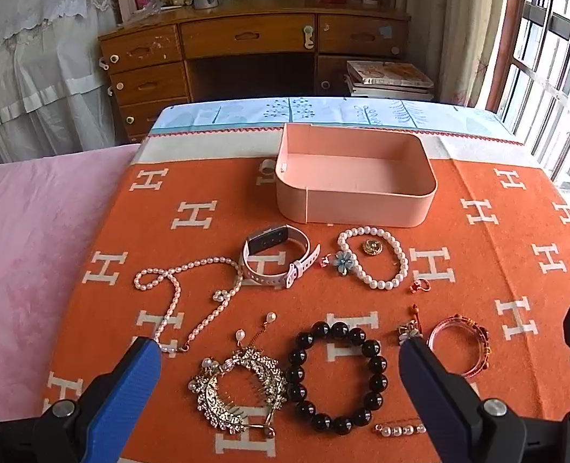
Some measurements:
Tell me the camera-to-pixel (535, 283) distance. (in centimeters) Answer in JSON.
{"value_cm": 29.0}
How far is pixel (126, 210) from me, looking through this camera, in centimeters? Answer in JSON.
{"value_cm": 38.8}
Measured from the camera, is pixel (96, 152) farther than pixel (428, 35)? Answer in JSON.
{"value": false}
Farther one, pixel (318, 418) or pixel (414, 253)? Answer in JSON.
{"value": "pixel (414, 253)"}
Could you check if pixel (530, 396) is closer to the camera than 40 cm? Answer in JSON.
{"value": true}
